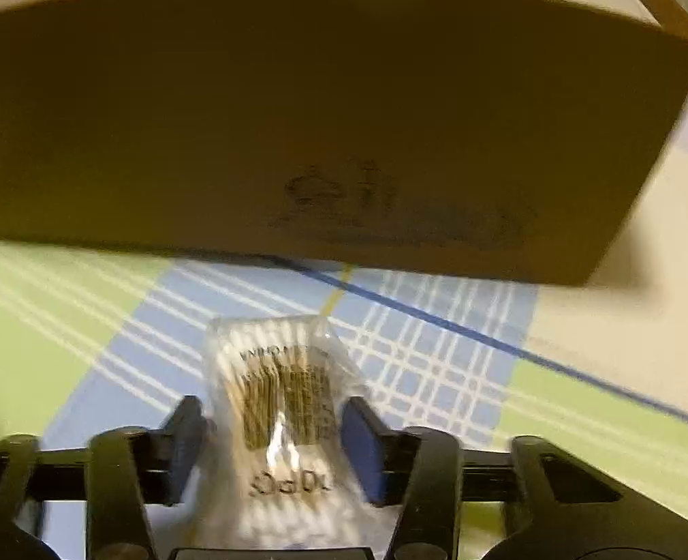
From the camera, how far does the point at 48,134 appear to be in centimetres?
15.4

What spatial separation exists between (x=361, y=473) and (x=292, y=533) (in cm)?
2.8

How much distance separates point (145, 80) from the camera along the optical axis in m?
0.14

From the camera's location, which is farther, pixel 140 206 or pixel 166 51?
pixel 140 206

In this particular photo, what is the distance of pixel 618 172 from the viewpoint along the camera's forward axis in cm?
14.7

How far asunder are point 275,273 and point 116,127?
0.09 m

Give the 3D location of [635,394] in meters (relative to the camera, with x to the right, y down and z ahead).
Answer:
(0.118, 0.044, 0.175)

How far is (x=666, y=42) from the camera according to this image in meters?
0.11

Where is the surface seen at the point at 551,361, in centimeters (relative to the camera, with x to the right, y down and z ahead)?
(8.1, 3.1, 18.4)

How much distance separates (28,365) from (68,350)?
0.02 meters

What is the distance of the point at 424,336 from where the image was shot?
192 mm

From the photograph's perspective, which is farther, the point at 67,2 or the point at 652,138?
the point at 652,138

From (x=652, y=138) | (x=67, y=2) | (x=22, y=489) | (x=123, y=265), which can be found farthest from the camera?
(x=123, y=265)

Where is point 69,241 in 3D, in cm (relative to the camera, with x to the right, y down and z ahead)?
(-12.9, -1.9, 21.6)

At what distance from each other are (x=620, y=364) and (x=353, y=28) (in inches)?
6.27

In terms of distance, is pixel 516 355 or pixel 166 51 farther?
pixel 516 355

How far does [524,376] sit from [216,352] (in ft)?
0.37

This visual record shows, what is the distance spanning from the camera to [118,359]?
0.18 metres

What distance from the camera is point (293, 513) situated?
11.8 centimetres

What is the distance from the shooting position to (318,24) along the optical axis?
0.389ft

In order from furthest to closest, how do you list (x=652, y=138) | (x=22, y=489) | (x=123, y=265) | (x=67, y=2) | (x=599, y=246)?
(x=123, y=265) → (x=599, y=246) → (x=652, y=138) → (x=67, y=2) → (x=22, y=489)

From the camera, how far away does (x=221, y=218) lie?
0.614 feet

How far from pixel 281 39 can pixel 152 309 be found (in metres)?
0.12
